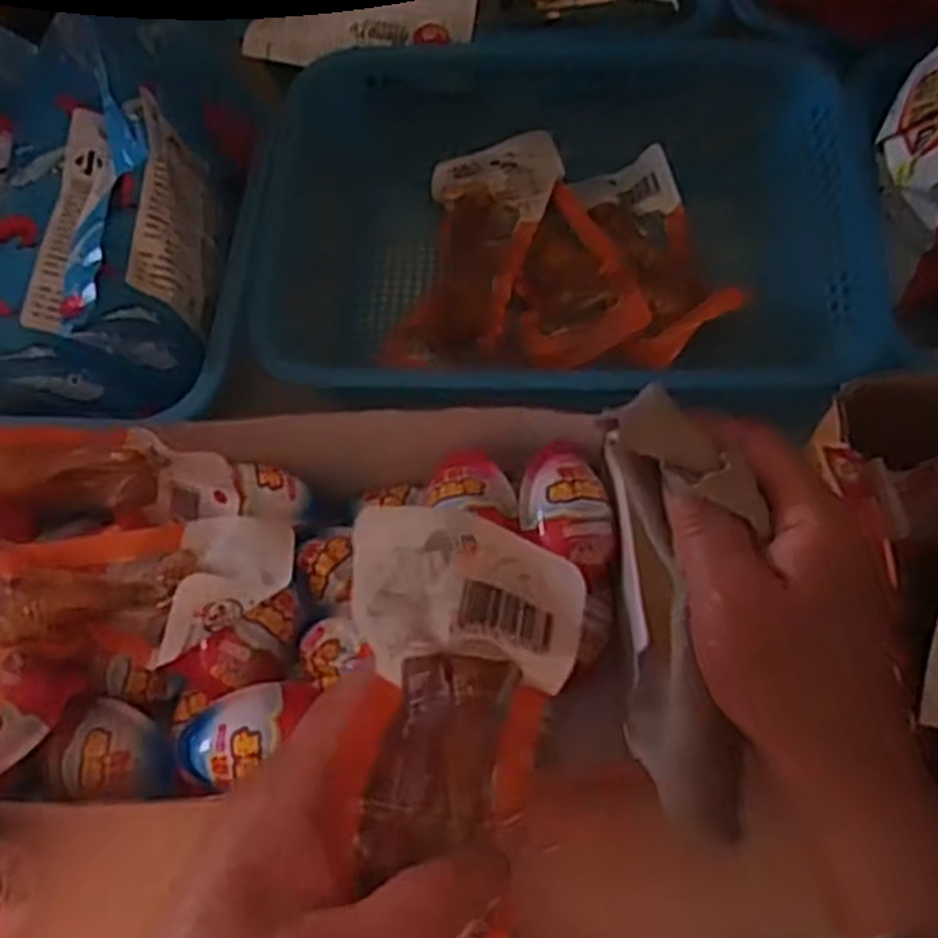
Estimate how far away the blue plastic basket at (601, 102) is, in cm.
58.4
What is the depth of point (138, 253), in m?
0.505
